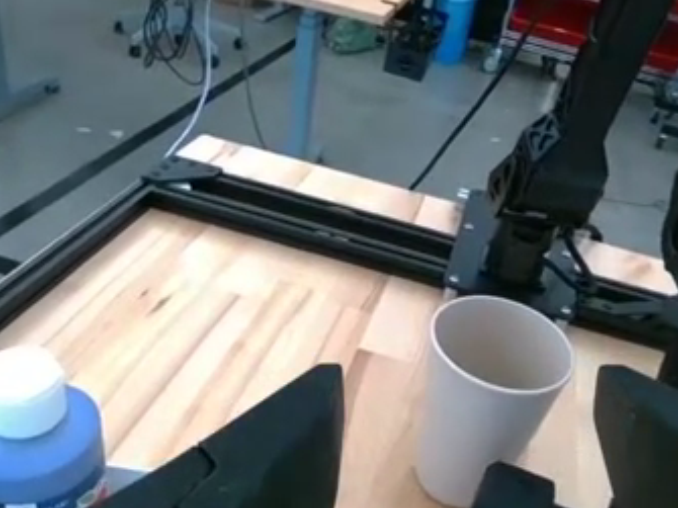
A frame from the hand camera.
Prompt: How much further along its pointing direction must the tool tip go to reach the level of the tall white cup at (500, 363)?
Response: ~272 mm.

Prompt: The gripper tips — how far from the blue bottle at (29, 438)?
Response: ~200 mm.

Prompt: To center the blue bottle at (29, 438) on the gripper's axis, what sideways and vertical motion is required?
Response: Left by 150 mm and down by 78 mm.

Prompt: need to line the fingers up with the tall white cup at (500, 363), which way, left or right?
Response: Right.

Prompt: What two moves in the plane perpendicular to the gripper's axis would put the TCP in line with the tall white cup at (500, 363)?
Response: Right by 43 mm and down by 130 mm.

